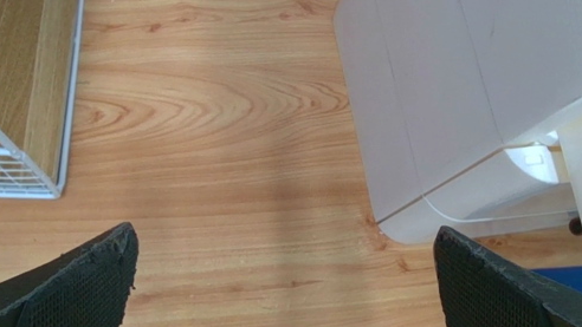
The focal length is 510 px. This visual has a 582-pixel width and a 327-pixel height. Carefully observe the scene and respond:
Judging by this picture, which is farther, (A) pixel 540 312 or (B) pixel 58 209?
(B) pixel 58 209

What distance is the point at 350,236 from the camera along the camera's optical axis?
344 millimetres

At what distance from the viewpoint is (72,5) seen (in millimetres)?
348

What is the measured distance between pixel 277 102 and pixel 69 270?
0.27 metres

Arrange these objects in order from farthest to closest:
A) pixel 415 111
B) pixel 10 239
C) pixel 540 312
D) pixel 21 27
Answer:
pixel 21 27, pixel 10 239, pixel 415 111, pixel 540 312

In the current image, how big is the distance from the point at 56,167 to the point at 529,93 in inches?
10.41

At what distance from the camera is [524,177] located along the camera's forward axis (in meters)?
0.21

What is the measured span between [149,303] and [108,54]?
0.564ft

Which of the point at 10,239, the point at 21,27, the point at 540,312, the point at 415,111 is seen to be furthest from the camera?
the point at 21,27

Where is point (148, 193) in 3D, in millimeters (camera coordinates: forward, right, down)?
(328, -92, 19)

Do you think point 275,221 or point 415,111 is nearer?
point 415,111

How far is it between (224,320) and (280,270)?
4.7 cm

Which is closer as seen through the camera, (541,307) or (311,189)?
(541,307)

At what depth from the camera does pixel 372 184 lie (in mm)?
349

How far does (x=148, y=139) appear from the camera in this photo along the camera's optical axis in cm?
33.9

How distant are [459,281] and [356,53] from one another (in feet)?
0.83

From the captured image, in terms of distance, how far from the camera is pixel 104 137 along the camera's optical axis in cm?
33.4

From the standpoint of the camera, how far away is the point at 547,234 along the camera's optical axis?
373mm

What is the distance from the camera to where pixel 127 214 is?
12.62 inches

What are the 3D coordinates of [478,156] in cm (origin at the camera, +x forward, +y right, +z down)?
(22.6, 8.3, -0.3)

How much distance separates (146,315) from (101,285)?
0.20 m

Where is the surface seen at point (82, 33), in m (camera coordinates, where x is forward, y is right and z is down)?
(0.354, -0.145, -0.090)

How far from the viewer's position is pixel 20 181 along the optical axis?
11.44 inches
